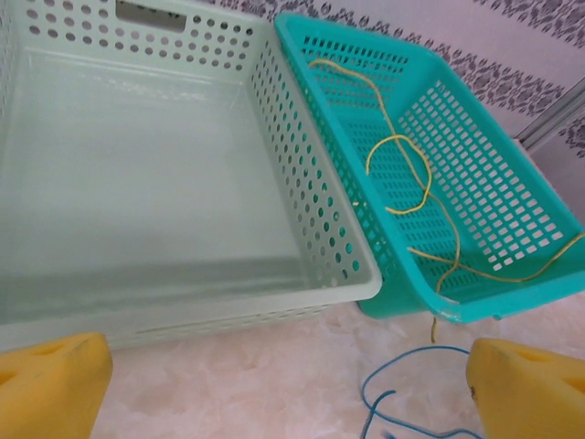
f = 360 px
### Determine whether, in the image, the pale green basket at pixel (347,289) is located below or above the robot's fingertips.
above

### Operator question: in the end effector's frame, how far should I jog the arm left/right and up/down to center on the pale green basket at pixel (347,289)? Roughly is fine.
0.04 metres right, then 0.07 metres down

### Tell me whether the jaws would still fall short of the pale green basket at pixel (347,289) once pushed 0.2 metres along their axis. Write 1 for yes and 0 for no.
0

